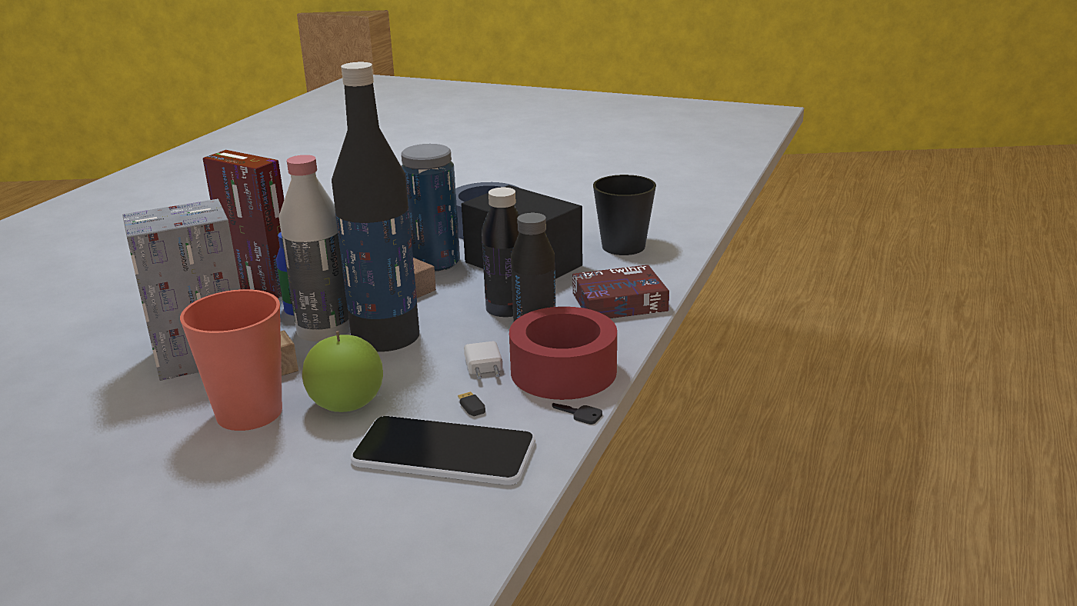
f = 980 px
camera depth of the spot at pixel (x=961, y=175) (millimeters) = 3625
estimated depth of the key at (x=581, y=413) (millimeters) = 931
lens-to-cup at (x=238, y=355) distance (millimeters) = 881
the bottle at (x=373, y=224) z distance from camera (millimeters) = 993
